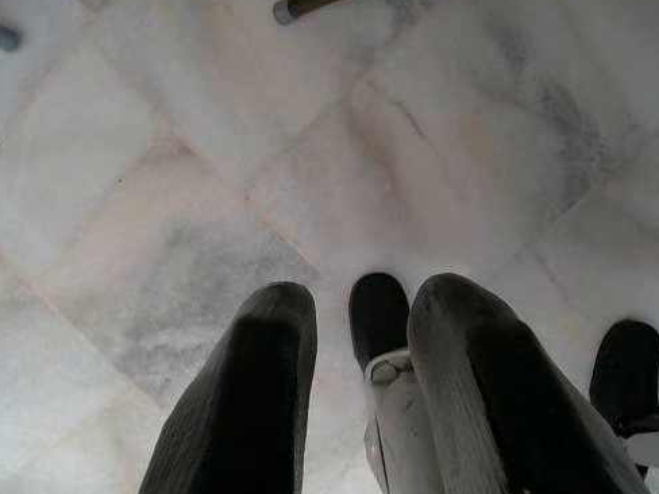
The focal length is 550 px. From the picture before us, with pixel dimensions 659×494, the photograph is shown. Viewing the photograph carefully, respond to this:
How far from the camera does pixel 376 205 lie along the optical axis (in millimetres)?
667

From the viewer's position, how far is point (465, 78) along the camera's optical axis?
2.196 feet

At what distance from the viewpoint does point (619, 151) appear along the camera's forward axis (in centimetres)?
66.3

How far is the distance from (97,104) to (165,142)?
97mm

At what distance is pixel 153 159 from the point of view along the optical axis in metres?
0.672

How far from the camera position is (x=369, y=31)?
0.672 m

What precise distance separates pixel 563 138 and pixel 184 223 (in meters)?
0.472

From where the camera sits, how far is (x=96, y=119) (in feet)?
2.212

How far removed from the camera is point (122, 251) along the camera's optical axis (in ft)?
2.197

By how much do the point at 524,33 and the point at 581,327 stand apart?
36.3 cm

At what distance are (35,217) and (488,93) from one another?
1.892ft

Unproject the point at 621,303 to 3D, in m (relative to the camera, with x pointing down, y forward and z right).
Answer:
(0.068, 0.657, 0.352)

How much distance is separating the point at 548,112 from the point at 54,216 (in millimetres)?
619

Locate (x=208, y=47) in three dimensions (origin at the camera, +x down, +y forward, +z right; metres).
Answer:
(-0.244, 0.674, -0.148)

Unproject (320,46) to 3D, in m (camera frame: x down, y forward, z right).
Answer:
(-0.244, 0.672, -0.011)

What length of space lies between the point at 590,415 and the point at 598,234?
64.4 cm

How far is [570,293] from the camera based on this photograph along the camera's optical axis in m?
0.658

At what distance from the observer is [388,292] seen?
2.110 ft
